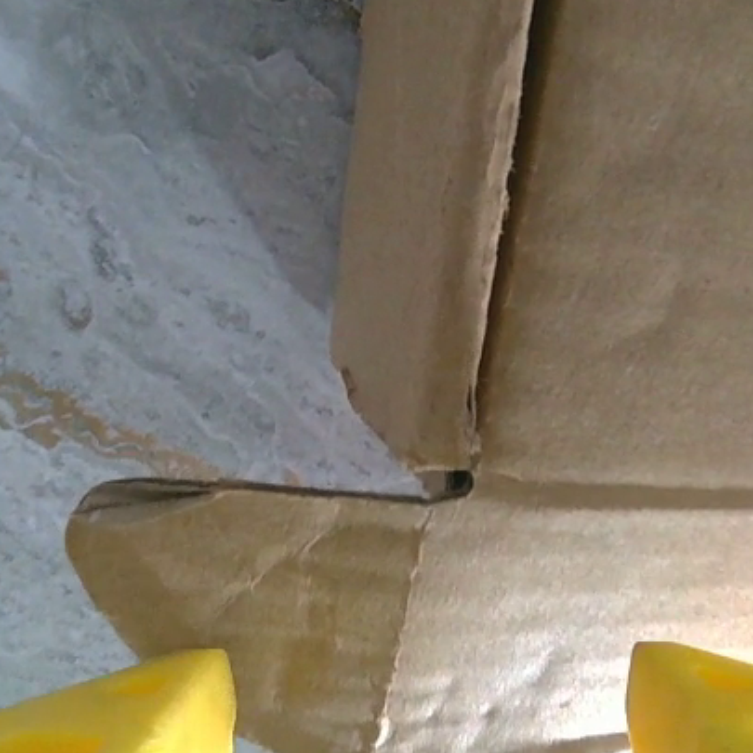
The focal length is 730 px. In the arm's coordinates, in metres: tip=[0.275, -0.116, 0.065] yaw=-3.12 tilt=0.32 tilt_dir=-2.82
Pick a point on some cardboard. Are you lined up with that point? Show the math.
Cardboard: pixel (673, 235)
Going straight down, the gripper lands at: (409, 648)
Gap right in the picture ≈ 0.032 m
Gap up in the picture ≈ 0.055 m
Picture right, in the arm's axes = (cos(yaw), sin(yaw)) = (cos(-3.12), sin(-3.12)) = (-1.000, -0.022)
Picture up, in the arm's axes = (-sin(yaw), cos(yaw)) = (0.022, -1.000)
Move = gap right · picture right + gap up · picture up = 0.032 · (-1.000, -0.022) + 0.055 · (0.022, -1.000) = (-0.031, -0.056) m
Goal = tip + move = (0.275, -0.116) + (-0.031, -0.056) = (0.244, -0.172) m
Distance to move = √((-0.031)² + (-0.056)²) = 0.064 m
Lined up (within 0.02 m)? 0.064 ≥ 0.02, so no
